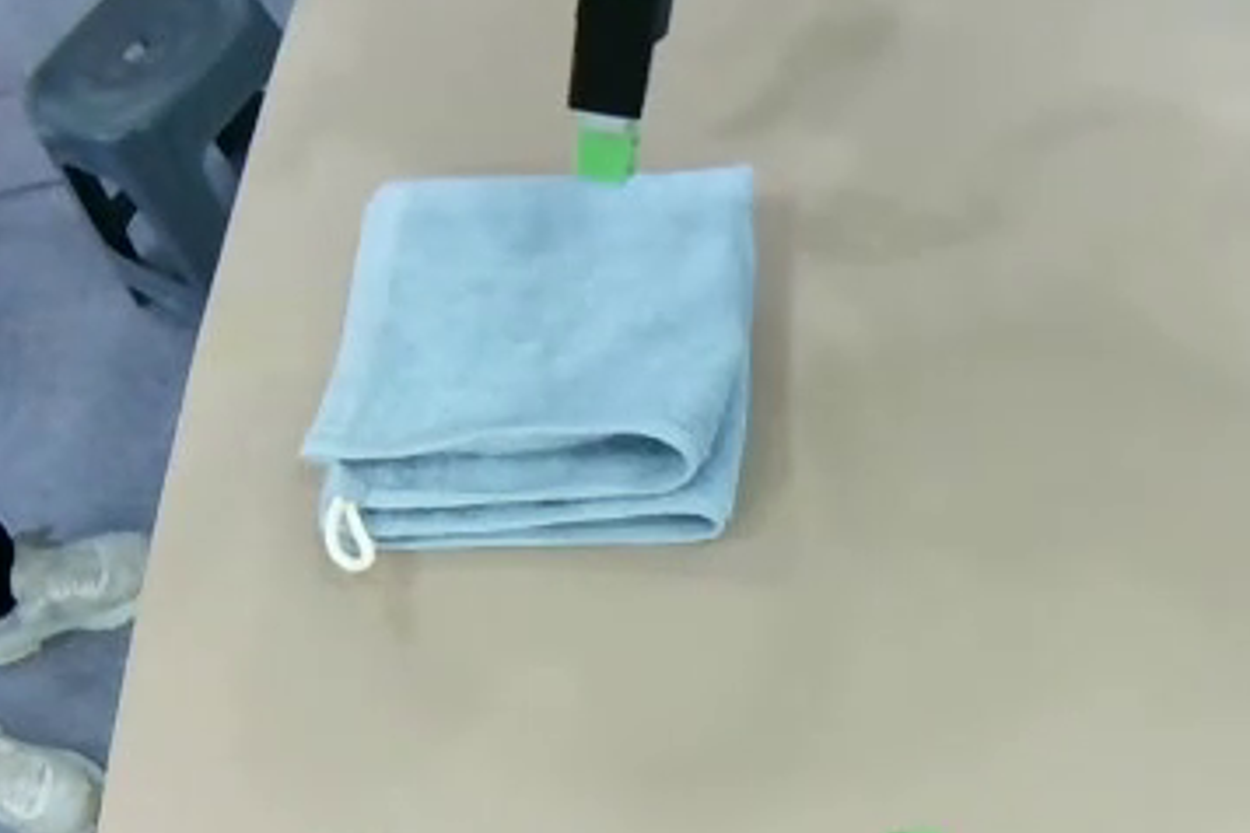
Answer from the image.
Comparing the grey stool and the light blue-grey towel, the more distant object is the grey stool.
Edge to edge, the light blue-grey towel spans 177 millimetres.
